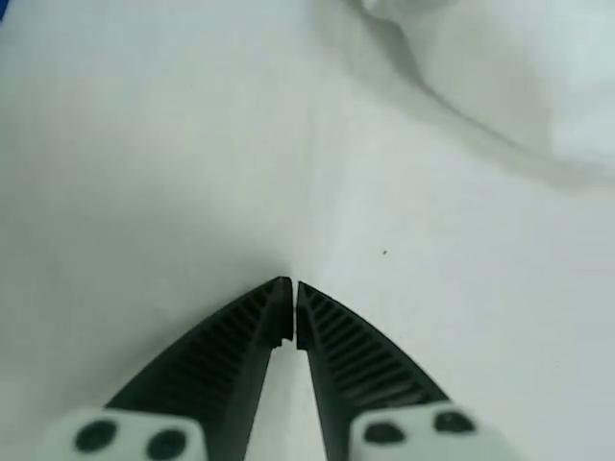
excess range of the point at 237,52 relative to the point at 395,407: 0.034 m
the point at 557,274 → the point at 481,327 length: 0.035 m
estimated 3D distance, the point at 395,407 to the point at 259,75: 0.089 m
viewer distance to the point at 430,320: 0.138 m
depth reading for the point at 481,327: 0.144 m
